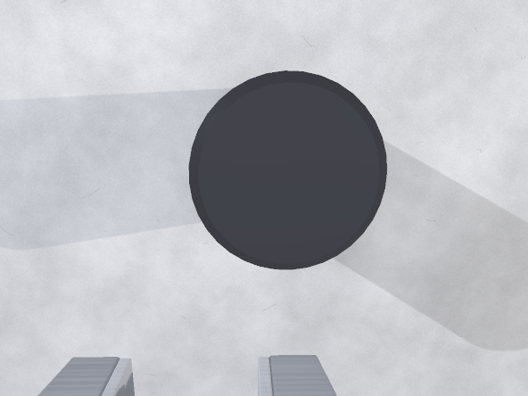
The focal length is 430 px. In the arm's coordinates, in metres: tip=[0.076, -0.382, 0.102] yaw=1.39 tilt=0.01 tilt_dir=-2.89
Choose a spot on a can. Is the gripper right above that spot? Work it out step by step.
Can: pixel (287, 169)
Spot straight below the gripper: (231, 197)
Gap right in the picture ≈ 0.025 m
Gap up in the picture ≈ 0.032 m
Picture right, in the arm's axes = (cos(yaw), sin(yaw)) = (cos(1.39), sin(1.39)) = (0.180, 0.984)
Picture up, in the arm's axes = (-sin(yaw), cos(yaw)) = (-0.984, 0.180)
Move = gap right * picture right + gap up * picture up = 0.025 * (0.180, 0.984) + 0.032 * (-0.984, 0.180) = (-0.027, 0.030) m
Target = tip + move = (0.076, -0.382) + (-0.027, 0.030) = (0.049, -0.352) m
Length of the move = sqrt((-0.027)^2 + 0.030^2) = 0.040 m
Lined up (within 0.02 m)? 0.040 >= 0.02, so no
